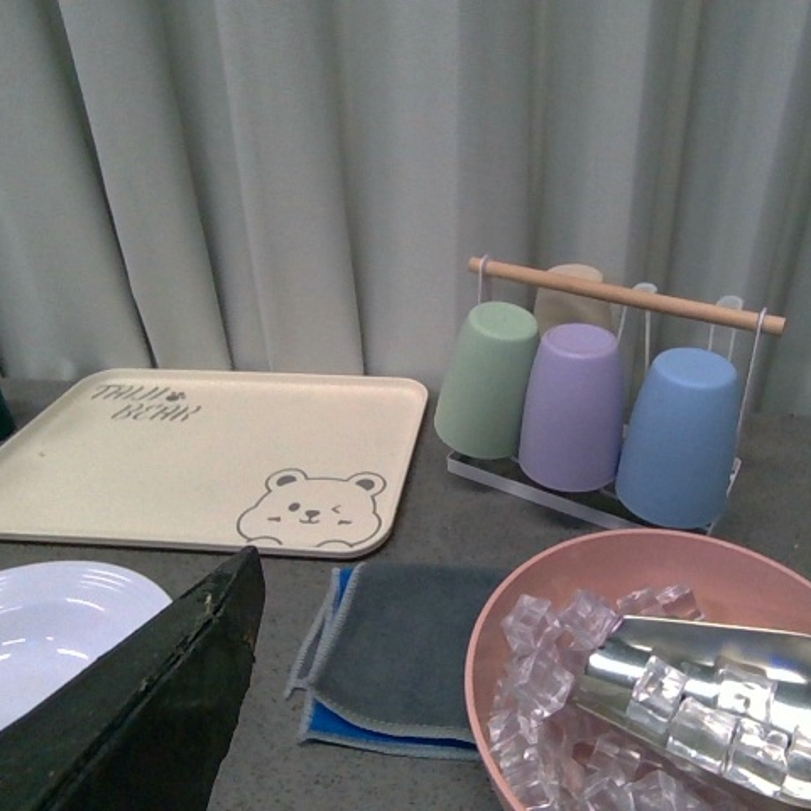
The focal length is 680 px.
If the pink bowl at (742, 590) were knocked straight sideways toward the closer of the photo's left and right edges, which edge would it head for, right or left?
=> right
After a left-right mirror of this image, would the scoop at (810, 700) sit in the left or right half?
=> left
